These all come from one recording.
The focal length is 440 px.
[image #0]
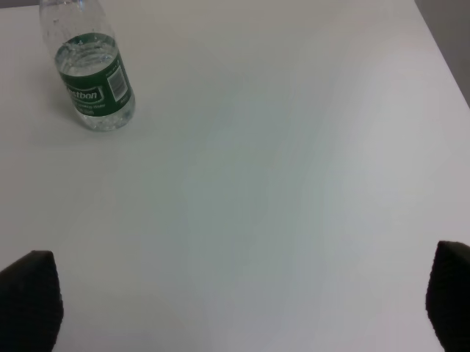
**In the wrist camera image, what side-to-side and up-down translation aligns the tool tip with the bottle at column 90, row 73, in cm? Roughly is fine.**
13 cm to the left; 1 cm up

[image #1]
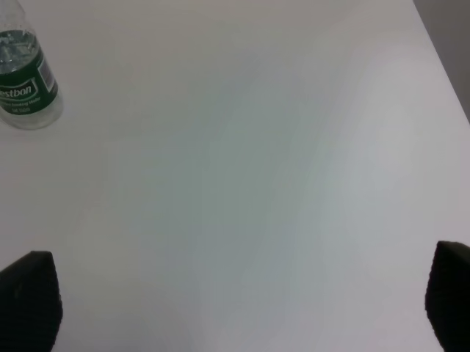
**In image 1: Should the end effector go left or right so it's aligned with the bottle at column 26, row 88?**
Left

